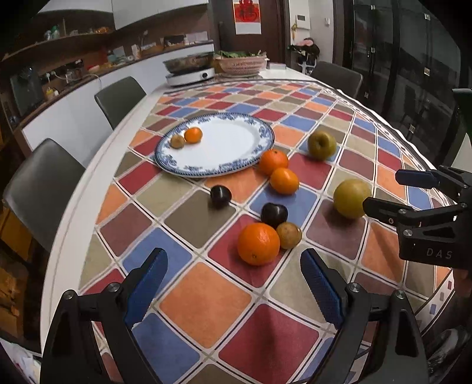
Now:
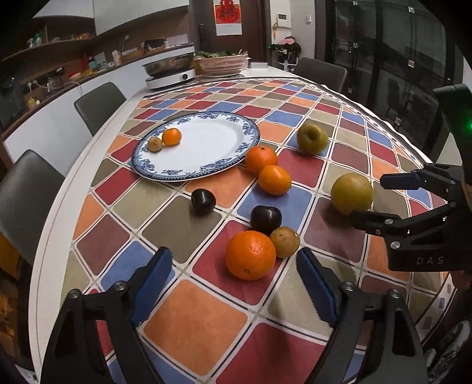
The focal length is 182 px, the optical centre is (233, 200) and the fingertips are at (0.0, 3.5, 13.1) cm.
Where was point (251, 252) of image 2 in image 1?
[259, 241]
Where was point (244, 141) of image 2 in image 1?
[259, 143]
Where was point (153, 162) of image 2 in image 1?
[175, 157]
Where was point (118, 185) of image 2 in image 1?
[141, 177]
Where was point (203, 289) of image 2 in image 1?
[216, 271]
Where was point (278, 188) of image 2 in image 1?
[287, 189]
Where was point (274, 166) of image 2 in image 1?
[285, 169]
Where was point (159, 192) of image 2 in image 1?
[180, 185]
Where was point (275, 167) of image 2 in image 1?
[286, 170]
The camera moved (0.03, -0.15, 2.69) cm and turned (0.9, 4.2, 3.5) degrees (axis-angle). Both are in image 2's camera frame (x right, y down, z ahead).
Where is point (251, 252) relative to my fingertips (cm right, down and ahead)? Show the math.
Same point in image 1: (259, 241)
Lens distortion: too large to triangulate
Depth by eye ≈ 12.5 cm
Right of the camera = (x - centre x) × depth / focal length = (251 - 233) × 12.5 / 182 = 1.2 cm
Down from the camera = (y - centre y) × depth / focal length = (252 - 200) × 12.5 / 182 = 3.6 cm
From the fingertips = (right, down, depth) - fingertips = (1.2, 3.6, 12.5) - (0.0, 3.5, 13.1) = (1.2, 0.1, -0.6) cm
Between the fingers? yes
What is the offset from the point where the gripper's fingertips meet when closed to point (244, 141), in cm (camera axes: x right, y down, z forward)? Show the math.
Same point in image 1: (259, 143)
Lens distortion: small
Corrected for the turn = (259, 143) rotated by (-0.9, -4.2, -3.5) degrees = (242, 145)
Shift in y = 145 - 141 = 4 px, too small to triangulate
Depth by eye ≈ 26.9 cm
Right of the camera ≈ 1.6 cm
Down from the camera ≈ -9.2 cm
From the fingertips = (right, down, depth) - fingertips = (1.6, -9.2, 26.9) - (0.0, 3.5, 13.1) = (1.6, -12.7, 13.8) cm
Between the fingers? no
